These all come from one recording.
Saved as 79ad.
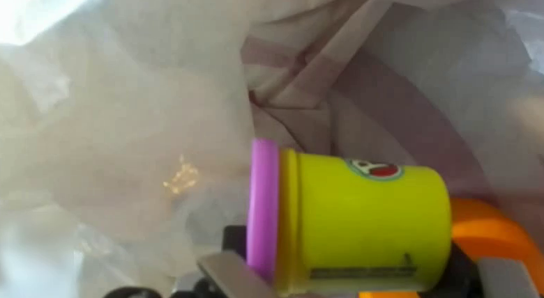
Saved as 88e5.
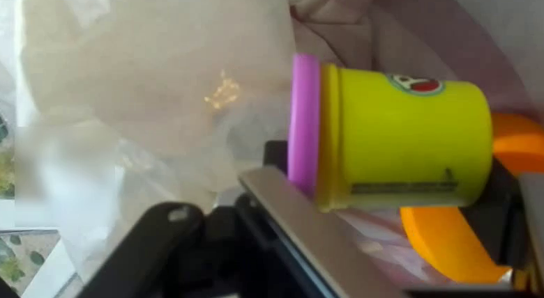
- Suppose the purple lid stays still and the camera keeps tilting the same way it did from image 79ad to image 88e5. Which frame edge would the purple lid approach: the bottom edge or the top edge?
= the top edge
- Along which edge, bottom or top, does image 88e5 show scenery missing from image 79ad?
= bottom
